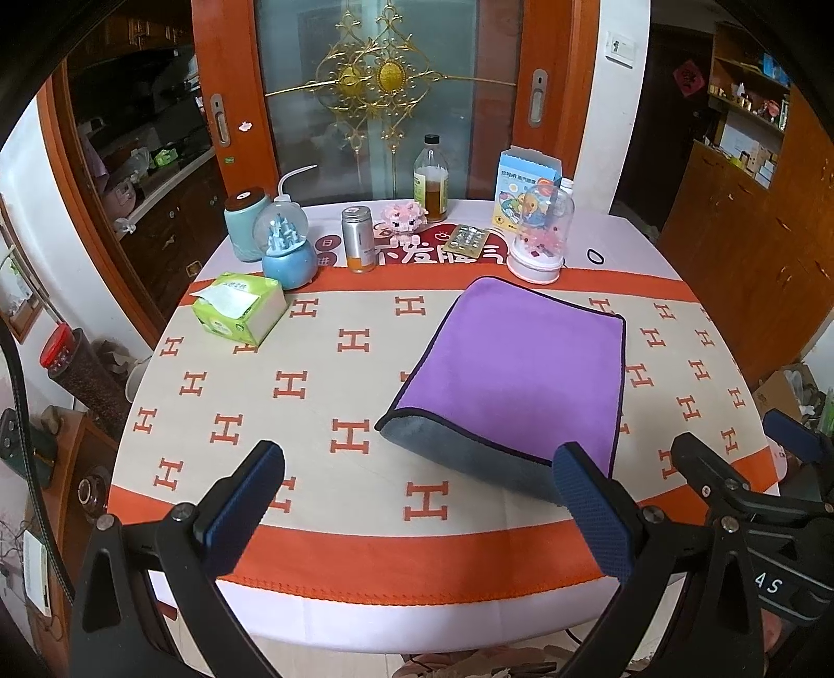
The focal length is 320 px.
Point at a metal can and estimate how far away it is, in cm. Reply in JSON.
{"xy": [358, 239], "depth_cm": 50.4}
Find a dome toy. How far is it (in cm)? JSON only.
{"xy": [539, 234], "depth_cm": 48.4}
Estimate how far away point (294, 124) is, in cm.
59.9
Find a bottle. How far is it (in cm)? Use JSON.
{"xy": [431, 177], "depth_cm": 58.2}
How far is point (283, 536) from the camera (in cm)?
28.5
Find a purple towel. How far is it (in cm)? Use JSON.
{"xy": [520, 364], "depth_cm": 42.2}
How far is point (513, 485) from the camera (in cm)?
31.7
